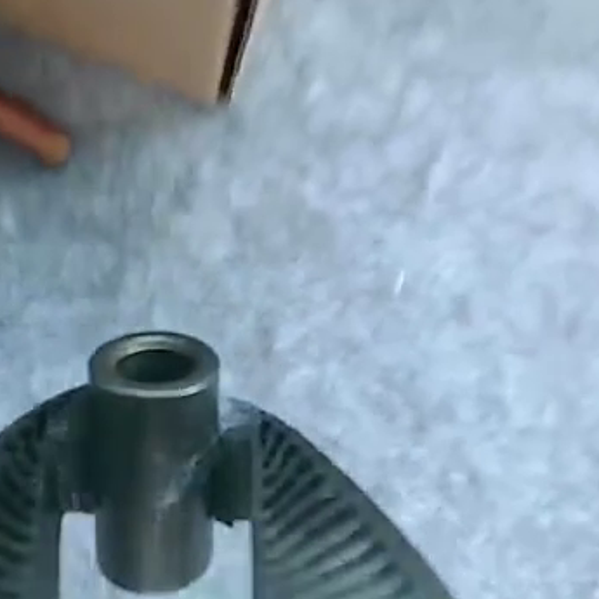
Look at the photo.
Operator: Does the short black cylindrical sleeve fit in 3.8 centimetres of space side to side?
Robot: yep
Operator: Looking at this picture, how long is the short black cylindrical sleeve? (Unit: cm) A rough figure will do. Just the number.
Robot: 4
